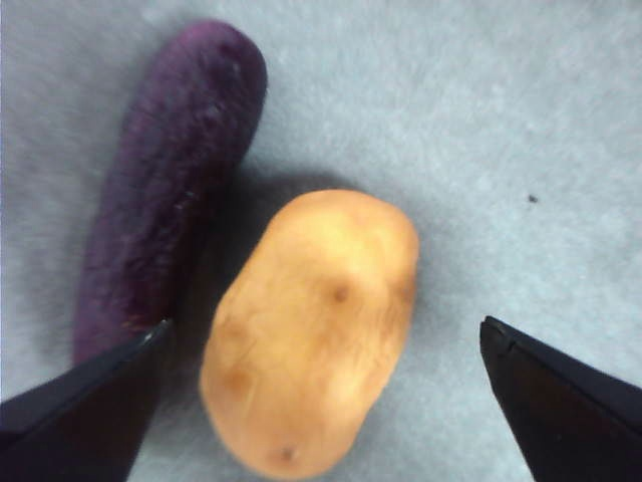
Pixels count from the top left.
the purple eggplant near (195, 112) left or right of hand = Left
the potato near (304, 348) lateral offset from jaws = Left: 0.7 centimeters
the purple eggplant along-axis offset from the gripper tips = 4.9 centimeters
